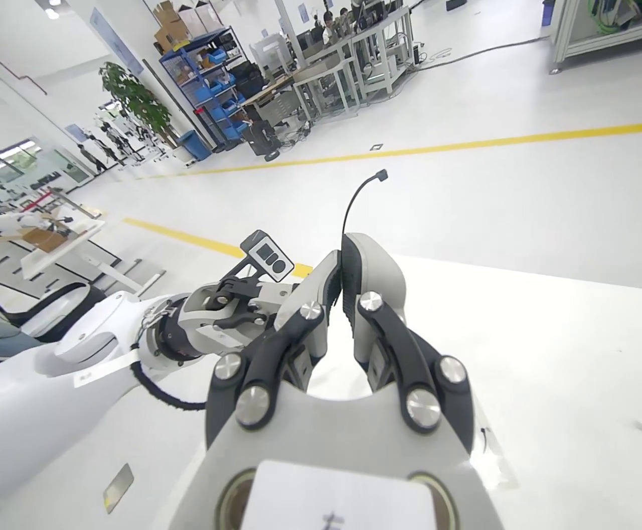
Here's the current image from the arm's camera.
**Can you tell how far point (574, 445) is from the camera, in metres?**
0.243 m

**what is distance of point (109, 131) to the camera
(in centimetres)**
501.9 cm

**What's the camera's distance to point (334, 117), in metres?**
3.658 m

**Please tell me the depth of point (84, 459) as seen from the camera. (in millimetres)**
1179 mm

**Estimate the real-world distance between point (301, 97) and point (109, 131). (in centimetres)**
477.8 cm

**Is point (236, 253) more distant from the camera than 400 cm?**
nope

